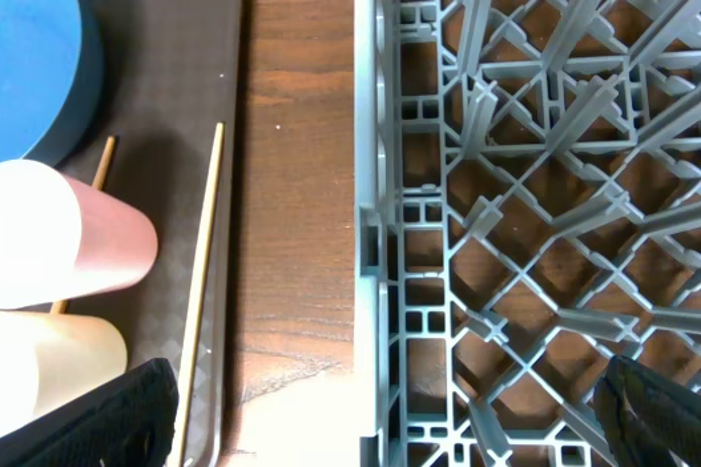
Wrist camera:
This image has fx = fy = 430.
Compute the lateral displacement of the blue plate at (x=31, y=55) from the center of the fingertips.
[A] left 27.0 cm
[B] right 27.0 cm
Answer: A
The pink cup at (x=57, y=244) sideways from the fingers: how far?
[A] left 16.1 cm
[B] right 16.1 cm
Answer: A
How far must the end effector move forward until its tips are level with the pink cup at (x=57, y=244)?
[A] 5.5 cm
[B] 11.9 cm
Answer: B
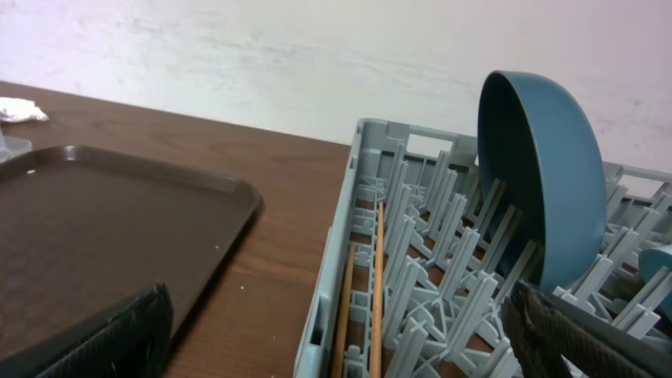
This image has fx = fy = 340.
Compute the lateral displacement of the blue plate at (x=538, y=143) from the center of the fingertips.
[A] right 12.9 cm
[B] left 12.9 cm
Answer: A
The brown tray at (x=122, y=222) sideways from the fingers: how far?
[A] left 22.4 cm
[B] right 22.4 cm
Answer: A
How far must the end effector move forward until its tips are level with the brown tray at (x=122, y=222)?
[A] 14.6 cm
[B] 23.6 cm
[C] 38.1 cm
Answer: B
